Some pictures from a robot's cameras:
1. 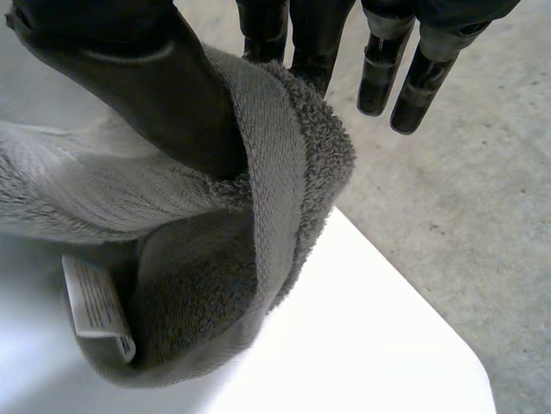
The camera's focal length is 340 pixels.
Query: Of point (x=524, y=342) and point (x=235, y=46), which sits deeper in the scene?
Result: Of point (x=524, y=342) and point (x=235, y=46), the more remote from the camera is point (x=235, y=46).
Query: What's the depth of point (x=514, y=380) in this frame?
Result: Judging by eye, point (x=514, y=380) is 59.7 centimetres from the camera.
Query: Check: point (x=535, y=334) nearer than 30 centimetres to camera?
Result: Nope.
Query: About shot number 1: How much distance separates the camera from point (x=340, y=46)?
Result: The distance between the lens and point (x=340, y=46) is 63.5 centimetres.
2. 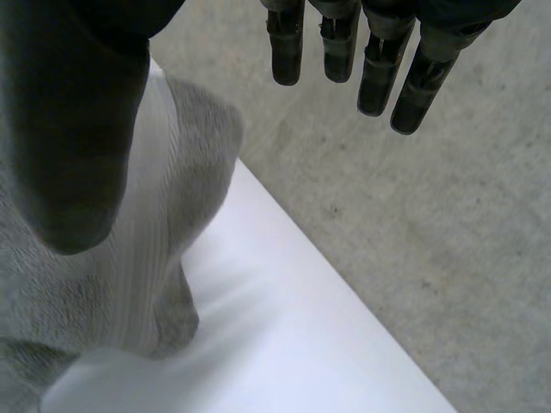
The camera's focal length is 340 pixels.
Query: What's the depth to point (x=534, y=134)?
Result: Point (x=534, y=134) has a depth from the camera of 50.6 centimetres.
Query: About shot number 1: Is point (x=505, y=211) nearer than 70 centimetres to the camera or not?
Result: Yep.
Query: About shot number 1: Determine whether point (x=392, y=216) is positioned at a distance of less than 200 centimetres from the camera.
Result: Yep.
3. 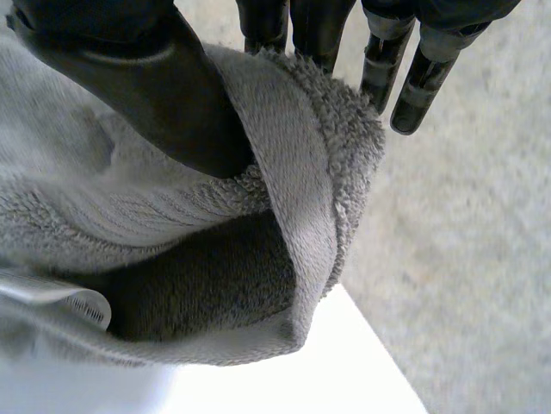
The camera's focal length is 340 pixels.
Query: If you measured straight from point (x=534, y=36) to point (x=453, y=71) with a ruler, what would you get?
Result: Measured point to point, point (x=534, y=36) and point (x=453, y=71) are 11.3 centimetres apart.
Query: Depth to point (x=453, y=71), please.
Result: The depth of point (x=453, y=71) is 55.5 centimetres.
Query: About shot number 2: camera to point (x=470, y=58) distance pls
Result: The camera is separated from point (x=470, y=58) by 53.4 centimetres.
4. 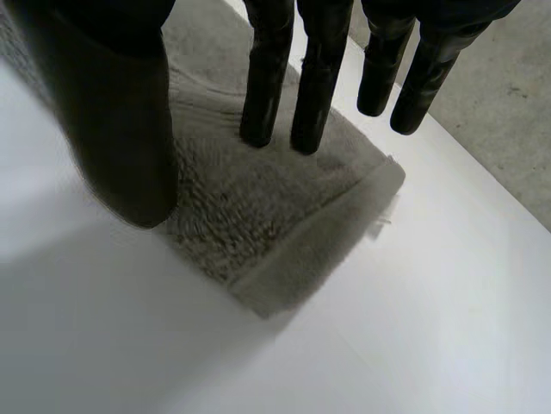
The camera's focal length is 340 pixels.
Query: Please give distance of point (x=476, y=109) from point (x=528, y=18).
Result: distance from point (x=476, y=109) to point (x=528, y=18) is roughly 13.4 centimetres
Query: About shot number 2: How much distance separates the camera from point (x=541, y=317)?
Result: Relative to the camera, point (x=541, y=317) sits at a depth of 51.5 centimetres.
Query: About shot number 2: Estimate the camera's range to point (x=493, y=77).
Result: The photo places point (x=493, y=77) at a depth of 52.3 centimetres.
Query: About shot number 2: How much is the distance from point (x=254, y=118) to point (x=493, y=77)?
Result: The vector from point (x=254, y=118) to point (x=493, y=77) has a length of 42.2 centimetres.
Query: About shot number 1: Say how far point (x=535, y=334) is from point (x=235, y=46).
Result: The actual distance between point (x=535, y=334) and point (x=235, y=46) is close to 78.6 centimetres.
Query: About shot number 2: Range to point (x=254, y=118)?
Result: Looking through the camera, point (x=254, y=118) is about 70.2 centimetres away.
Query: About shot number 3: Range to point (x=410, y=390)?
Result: Seen from the camera, point (x=410, y=390) lies at a depth of 59.8 centimetres.
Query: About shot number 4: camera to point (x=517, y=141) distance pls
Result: The depth at point (x=517, y=141) is 53.5 centimetres.
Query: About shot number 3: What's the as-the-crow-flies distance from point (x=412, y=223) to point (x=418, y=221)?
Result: Point (x=418, y=221) lies at a distance from point (x=412, y=223) of about 1.0 centimetres.
